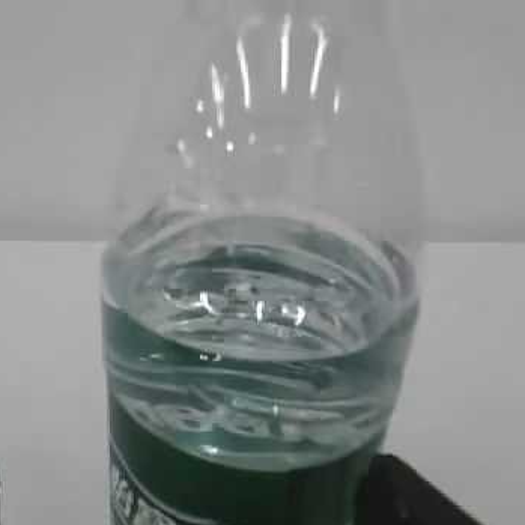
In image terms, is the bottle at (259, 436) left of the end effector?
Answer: no
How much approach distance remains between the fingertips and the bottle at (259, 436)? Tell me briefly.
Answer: 0.9 cm forward.
